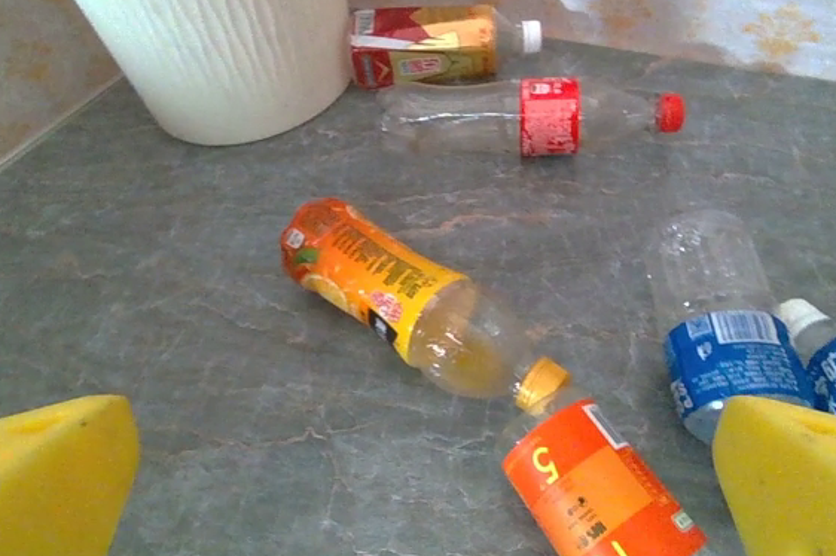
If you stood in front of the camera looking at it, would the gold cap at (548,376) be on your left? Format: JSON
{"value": "yes"}
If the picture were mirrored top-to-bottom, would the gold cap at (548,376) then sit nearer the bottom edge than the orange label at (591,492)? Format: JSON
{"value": "yes"}
